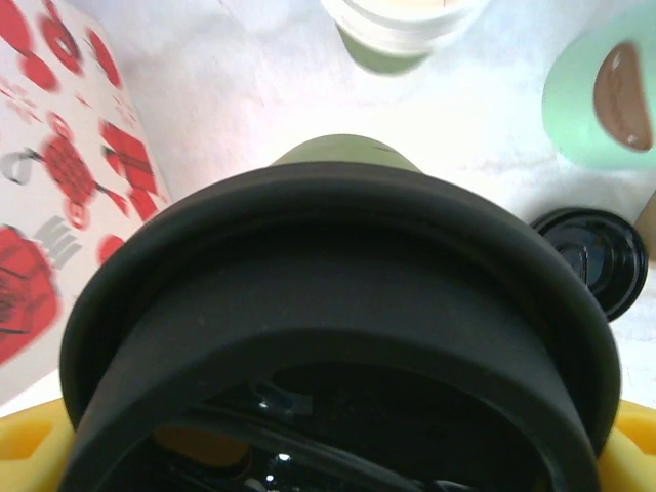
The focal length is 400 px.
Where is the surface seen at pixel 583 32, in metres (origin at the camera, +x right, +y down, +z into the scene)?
(0.188, -0.155, 0.288)

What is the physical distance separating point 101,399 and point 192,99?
0.301m

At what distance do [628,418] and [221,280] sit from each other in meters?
0.080

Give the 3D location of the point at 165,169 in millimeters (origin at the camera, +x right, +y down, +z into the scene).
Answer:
(-129, -64, 329)

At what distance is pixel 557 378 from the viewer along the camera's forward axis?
0.200 ft

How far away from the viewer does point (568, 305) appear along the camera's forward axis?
0.208 ft

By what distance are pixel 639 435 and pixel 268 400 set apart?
68 millimetres

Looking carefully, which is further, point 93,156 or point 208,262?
point 93,156

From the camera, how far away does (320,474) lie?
74 mm

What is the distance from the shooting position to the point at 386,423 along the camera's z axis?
0.227ft

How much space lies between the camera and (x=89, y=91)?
263 mm

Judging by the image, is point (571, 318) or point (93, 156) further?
point (93, 156)

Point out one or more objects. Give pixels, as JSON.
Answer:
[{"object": "coffee", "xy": [343, 154]}]

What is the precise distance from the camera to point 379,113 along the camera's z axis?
1.012 ft

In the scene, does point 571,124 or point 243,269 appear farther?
point 571,124

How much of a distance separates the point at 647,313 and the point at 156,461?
0.382 m

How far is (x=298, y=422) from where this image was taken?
0.069 meters

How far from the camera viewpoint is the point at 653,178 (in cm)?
30.2
